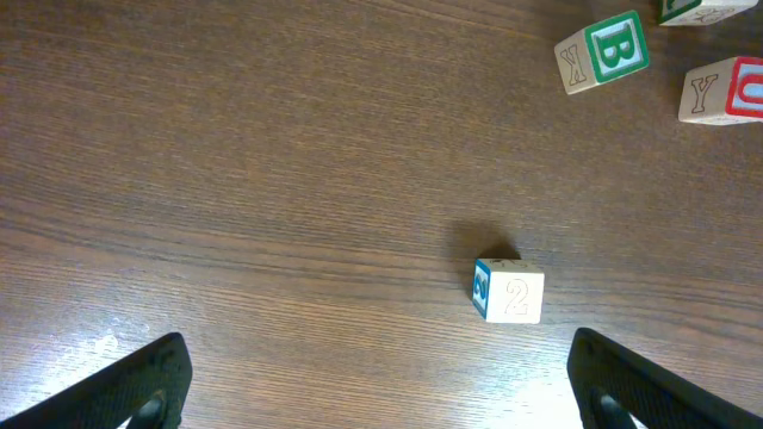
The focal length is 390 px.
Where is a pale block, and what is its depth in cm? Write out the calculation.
Pixel: (721, 97)
Opposite edges: (720, 61), (720, 124)
Size in pixels = 124 - 61 = 63 px
Actual size ~ 3.4 cm
Depth = focal length * actual size / size in pixels = 390 * 3.4 / 63 = 21.0 cm
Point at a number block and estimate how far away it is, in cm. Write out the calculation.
Pixel: (507, 291)
Opposite edges: (507, 322), (509, 259)
Size in pixels = sqrt((509 - 507)**2 + (322 - 259)**2) = 63 px
Actual size ~ 3.6 cm
Depth = focal length * actual size / size in pixels = 390 * 3.6 / 63 = 22.3 cm
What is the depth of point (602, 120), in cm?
23.3
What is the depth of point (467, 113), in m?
0.23
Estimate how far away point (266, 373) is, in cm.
24.2
